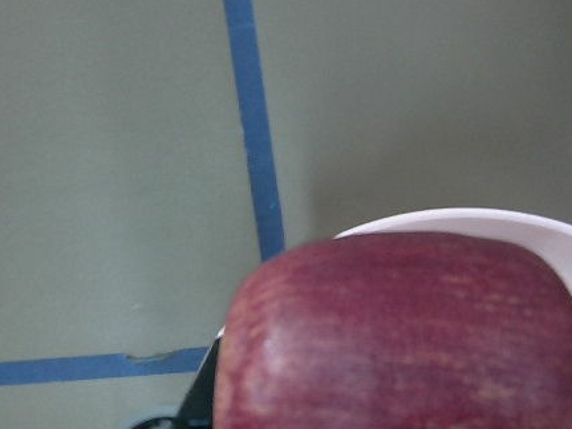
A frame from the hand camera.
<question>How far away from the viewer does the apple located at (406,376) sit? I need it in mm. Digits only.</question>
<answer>102</answer>
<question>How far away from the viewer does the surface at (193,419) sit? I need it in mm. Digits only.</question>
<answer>117</answer>
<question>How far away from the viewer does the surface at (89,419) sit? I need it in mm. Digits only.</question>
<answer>257</answer>
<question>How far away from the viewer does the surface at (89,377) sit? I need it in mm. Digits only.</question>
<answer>254</answer>
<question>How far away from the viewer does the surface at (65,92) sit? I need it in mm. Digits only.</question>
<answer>234</answer>
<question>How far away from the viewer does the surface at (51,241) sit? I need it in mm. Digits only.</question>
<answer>246</answer>
